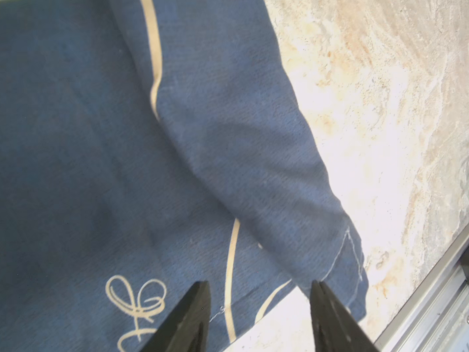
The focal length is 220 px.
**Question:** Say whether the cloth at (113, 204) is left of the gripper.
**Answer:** Yes

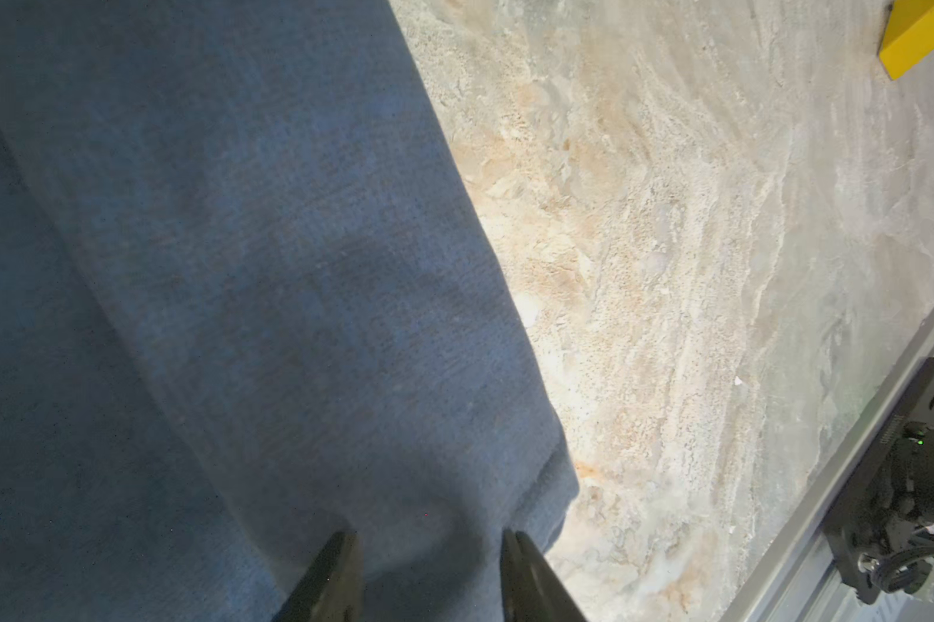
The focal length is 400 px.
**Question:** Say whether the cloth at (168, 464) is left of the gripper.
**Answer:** Yes

